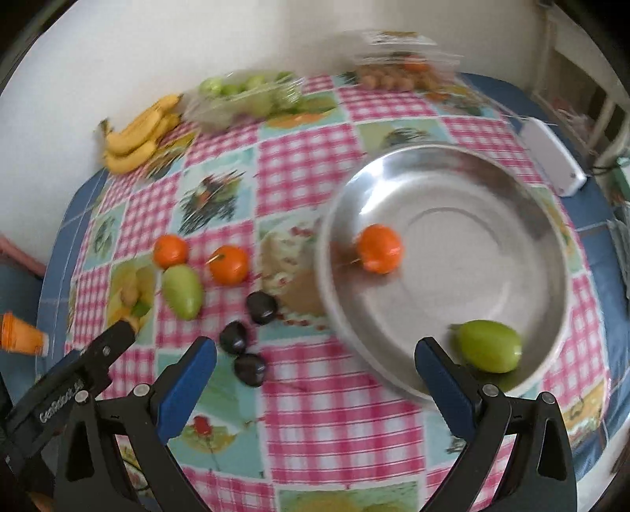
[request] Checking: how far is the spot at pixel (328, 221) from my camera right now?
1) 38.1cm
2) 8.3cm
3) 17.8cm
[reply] 3)
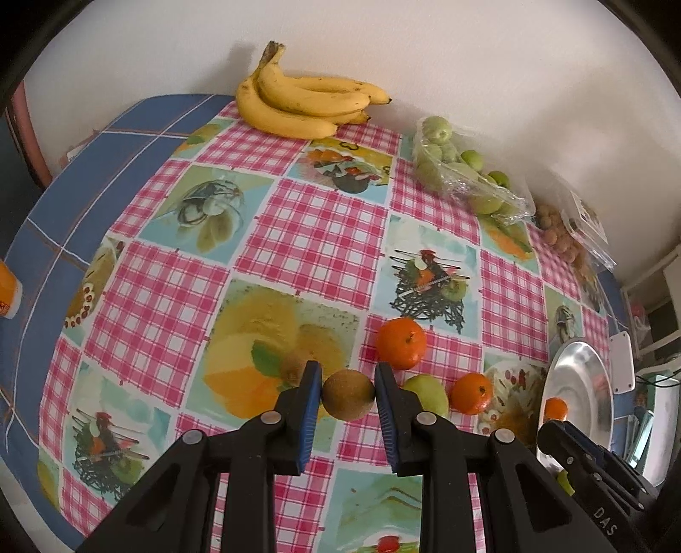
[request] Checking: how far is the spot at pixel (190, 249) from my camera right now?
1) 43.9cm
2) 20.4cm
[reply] 2)
